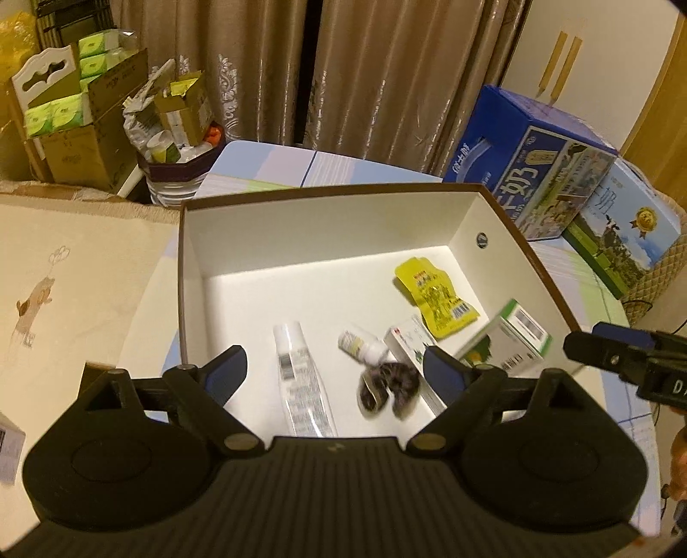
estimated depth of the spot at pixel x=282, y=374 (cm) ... 28.4
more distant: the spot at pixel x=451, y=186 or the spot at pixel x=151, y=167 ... spot at pixel x=151, y=167
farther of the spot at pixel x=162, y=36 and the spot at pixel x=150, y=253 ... spot at pixel x=162, y=36
